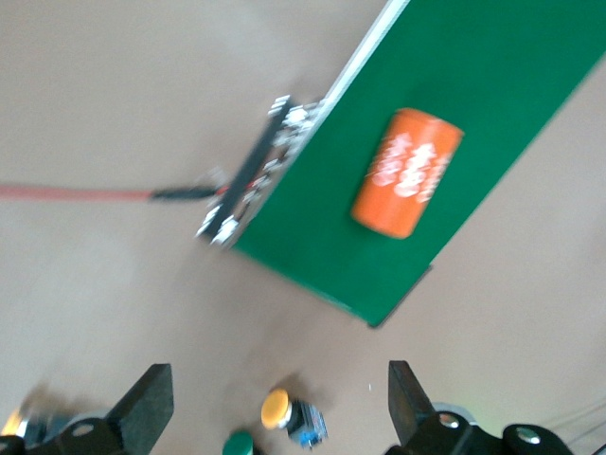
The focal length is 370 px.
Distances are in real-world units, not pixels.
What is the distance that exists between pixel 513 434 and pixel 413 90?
0.728 feet

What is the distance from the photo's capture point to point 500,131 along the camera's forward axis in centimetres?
27.5

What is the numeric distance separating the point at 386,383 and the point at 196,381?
0.744 feet

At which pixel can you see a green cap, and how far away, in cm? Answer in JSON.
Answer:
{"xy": [240, 442], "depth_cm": 42.9}

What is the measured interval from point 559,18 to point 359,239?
206 millimetres

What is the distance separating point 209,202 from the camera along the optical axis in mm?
335

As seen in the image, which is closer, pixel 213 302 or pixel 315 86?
pixel 315 86

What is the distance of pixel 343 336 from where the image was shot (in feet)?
1.356

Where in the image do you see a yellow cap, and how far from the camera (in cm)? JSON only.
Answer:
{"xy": [276, 407], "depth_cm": 39.9}

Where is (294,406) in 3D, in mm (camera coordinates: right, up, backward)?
(-13, -201, -422)

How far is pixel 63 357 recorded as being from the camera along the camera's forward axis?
1.224 ft

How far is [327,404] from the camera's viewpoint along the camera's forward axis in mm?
449

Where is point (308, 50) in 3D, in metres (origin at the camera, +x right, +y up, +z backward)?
(0.002, 0.149, -0.300)

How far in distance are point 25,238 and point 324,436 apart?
373mm

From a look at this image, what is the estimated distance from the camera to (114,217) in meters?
0.328

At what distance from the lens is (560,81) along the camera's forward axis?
26.6 cm

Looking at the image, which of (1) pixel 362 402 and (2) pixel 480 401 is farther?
(2) pixel 480 401

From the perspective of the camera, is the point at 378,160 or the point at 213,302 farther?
the point at 213,302

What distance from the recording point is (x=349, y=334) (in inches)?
16.31
